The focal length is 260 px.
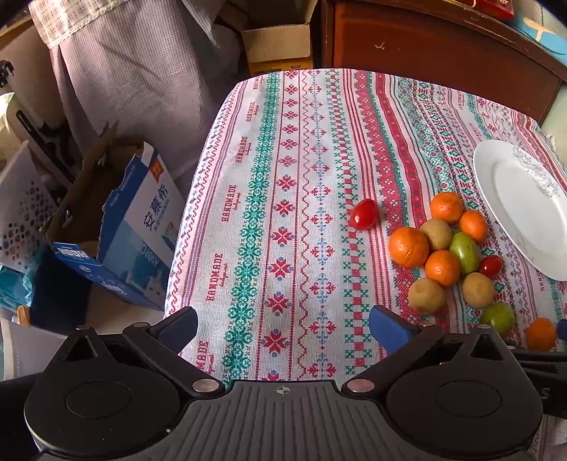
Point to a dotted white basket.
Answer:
[21, 206]

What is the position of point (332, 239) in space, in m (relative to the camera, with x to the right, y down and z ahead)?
(0.038, -0.004, 0.210)

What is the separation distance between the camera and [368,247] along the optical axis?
8.22 inches

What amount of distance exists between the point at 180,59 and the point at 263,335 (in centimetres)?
43.4

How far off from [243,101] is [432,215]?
26.9 cm

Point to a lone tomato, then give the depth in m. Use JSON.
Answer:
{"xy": [364, 214], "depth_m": 0.205}

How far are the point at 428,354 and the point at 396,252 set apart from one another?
0.400ft

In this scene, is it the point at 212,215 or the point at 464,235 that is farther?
the point at 212,215

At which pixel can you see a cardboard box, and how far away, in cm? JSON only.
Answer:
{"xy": [280, 43], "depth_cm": 38.4}

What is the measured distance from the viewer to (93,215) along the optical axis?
14.79 inches

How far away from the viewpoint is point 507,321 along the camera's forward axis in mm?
142

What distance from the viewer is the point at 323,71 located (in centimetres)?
31.0

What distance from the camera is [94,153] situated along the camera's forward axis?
33.5cm

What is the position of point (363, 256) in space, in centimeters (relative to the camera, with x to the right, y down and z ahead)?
(6.2, 1.0, 20.5)

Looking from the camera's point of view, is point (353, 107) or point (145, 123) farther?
point (145, 123)

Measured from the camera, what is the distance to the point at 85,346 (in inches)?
2.70

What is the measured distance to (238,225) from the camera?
0.222 meters

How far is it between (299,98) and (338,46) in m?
0.103

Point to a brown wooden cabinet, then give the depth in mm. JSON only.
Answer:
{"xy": [425, 43], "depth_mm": 252}

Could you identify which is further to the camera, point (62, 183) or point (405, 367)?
point (62, 183)

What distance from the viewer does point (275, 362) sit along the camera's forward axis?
16.4cm
